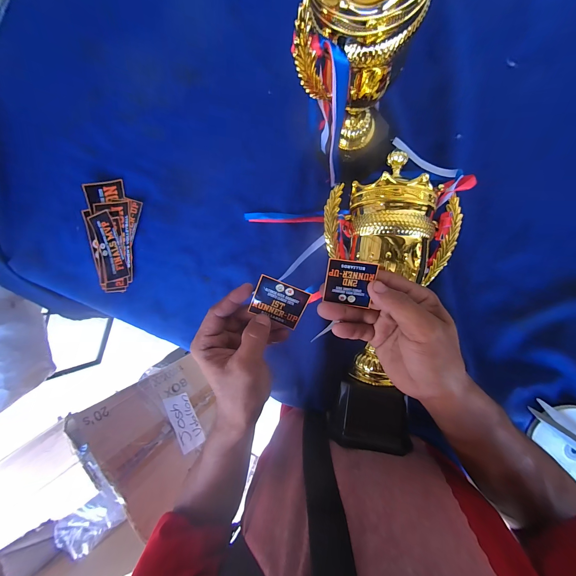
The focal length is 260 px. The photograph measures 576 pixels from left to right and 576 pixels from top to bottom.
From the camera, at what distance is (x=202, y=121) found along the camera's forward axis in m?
0.435

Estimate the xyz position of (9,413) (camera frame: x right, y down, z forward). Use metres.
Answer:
(-0.723, 0.327, 0.683)

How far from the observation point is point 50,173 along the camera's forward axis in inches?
18.94

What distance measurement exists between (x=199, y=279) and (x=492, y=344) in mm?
444

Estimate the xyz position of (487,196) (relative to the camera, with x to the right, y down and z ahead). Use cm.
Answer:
(27.5, -12.6, 36.2)

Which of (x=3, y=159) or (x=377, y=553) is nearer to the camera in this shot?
(x=377, y=553)

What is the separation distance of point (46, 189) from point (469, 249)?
72.1 centimetres

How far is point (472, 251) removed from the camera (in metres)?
0.376

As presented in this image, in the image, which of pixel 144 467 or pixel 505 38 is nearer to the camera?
pixel 505 38

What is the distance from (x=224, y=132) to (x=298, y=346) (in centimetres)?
36.7

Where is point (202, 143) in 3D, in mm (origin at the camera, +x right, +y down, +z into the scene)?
(-141, -239, 436)

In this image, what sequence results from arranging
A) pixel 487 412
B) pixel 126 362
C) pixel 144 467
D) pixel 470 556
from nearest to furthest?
pixel 470 556
pixel 487 412
pixel 144 467
pixel 126 362

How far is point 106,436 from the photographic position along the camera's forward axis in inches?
17.25

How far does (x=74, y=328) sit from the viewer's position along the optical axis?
3.019ft

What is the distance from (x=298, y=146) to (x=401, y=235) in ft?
0.722

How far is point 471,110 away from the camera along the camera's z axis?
1.172 feet

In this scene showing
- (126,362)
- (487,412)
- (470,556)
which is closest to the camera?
(470,556)

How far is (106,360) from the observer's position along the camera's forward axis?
39.01 inches

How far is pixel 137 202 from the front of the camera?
450 millimetres

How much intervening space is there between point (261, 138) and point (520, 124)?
361mm

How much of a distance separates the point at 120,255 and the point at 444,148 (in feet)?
1.757

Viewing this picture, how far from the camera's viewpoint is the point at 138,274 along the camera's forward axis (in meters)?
0.457

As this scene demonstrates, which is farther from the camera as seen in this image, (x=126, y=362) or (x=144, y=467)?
(x=126, y=362)
